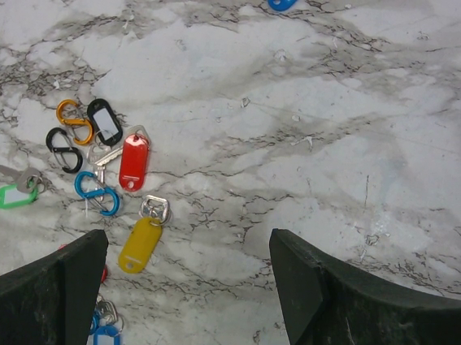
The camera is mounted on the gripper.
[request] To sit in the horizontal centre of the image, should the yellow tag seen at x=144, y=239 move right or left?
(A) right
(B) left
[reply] (A)
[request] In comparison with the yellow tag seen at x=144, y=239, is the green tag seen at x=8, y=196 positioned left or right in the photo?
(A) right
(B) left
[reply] (B)
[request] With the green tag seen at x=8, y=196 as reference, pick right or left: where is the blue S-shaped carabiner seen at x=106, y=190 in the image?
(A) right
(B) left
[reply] (A)
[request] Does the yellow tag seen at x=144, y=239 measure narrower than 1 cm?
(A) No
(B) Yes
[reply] (A)
